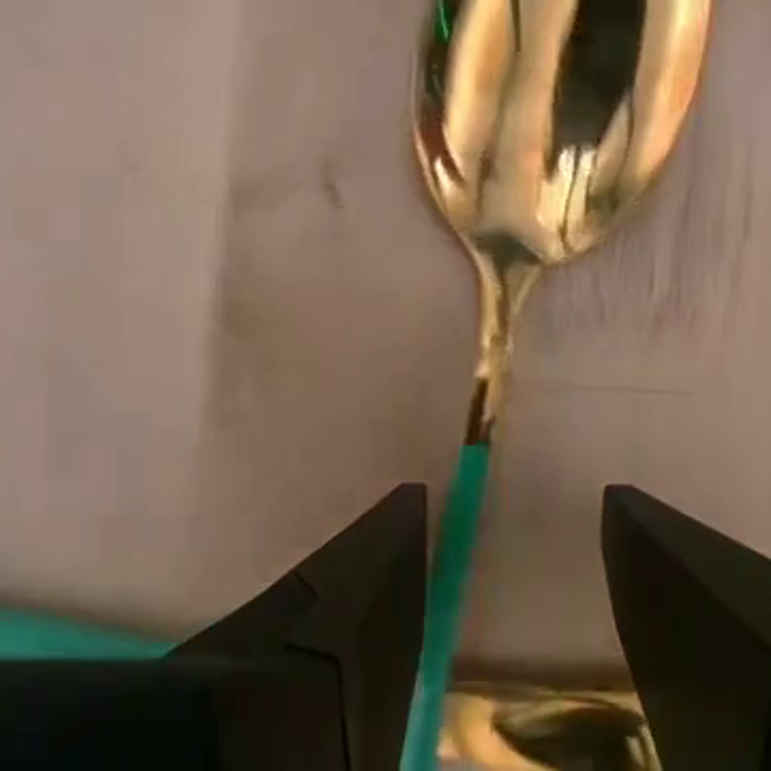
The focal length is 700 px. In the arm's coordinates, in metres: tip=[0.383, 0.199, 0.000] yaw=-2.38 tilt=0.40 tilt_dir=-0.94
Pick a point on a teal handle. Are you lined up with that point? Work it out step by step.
Teal handle: pixel (450, 568)
Where the gripper would land: (528, 513)
Offset right in the image: about -0.012 m
Offset up in the image: about -0.008 m
Image right, in the arm's axes = (cos(yaw), sin(yaw)) = (cos(-2.38), sin(-2.38)) = (-0.724, -0.690)
Image up, in the arm's axes = (-sin(yaw), cos(yaw)) = (0.690, -0.724)
Move = offset right * image right + offset up * image up = -0.012 * (-0.724, -0.690) + (-0.008) * (0.690, -0.724) = (0.003, 0.014) m
New position = tip + move = (0.383, 0.199) + (0.003, 0.014) = (0.386, 0.213) m
Distance to move = sqrt(0.003^2 + 0.014^2) = 0.014 m
Lined up (within 0.02 m)? 0.014 < 0.02, so yes
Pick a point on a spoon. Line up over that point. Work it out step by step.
Spoon: pixel (555, 78)
Where the gripper would land: (528, 513)
Offset right in the image: about 0.003 m
Offset up in the image: about 0.065 m
Image right, in the arm's axes = (cos(yaw), sin(yaw)) = (cos(-2.38), sin(-2.38)) = (-0.724, -0.690)
Image up, in the arm's axes = (-sin(yaw), cos(yaw)) = (0.690, -0.724)
Move = offset right * image right + offset up * image up = 0.003 * (-0.724, -0.690) + 0.065 * (0.690, -0.724) = (0.043, -0.049) m
New position = tip + move = (0.383, 0.199) + (0.043, -0.049) = (0.426, 0.150) m
Distance to move = sqrt(0.043^2 + (-0.049)^2) = 0.065 m
Lined up already (within 0.02 m)? 0.065 >= 0.02, so no
